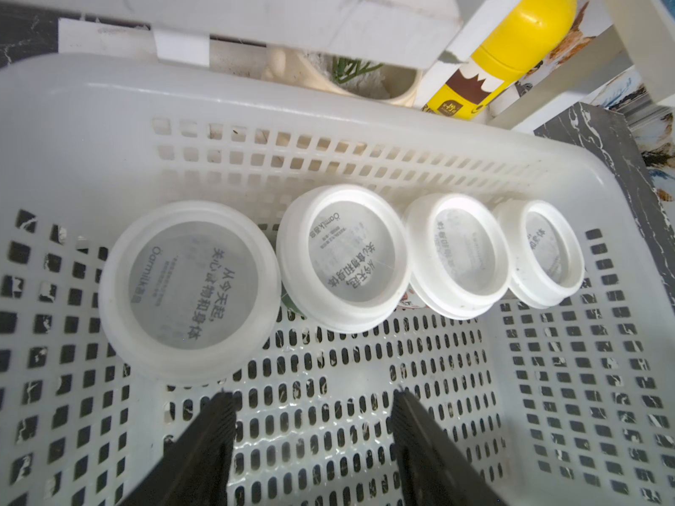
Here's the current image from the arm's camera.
[request] I'm checking: the spot at pixel (321,33) further than 100 mm from the camera?
[1] Yes [2] No
[reply] [2] No
[request] Is the spot at pixel (616,297) less than 91 mm out from the lens?
[1] No [2] Yes
[reply] [1] No
[request] I'd like to know the distance between the spot at pixel (531,38) and the spot at pixel (71,187).
[1] 46 mm [2] 83 mm [3] 149 mm [4] 268 mm
[reply] [4] 268 mm
[request] If I'm looking through this camera, how far away is the spot at pixel (323,250)?
[1] 1140 mm [2] 137 mm [3] 563 mm [4] 278 mm
[reply] [2] 137 mm
